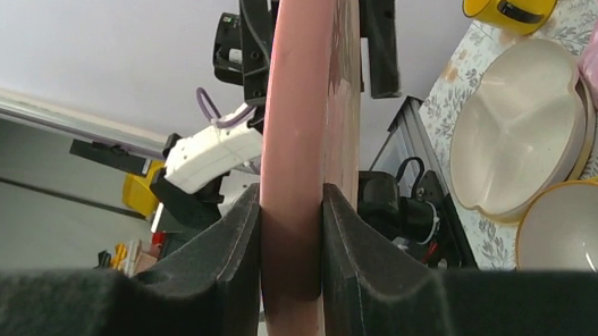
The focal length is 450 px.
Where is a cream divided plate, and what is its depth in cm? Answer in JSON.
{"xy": [518, 140], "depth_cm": 50.0}
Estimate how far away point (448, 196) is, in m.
0.670
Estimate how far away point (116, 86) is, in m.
0.914
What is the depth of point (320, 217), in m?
0.117
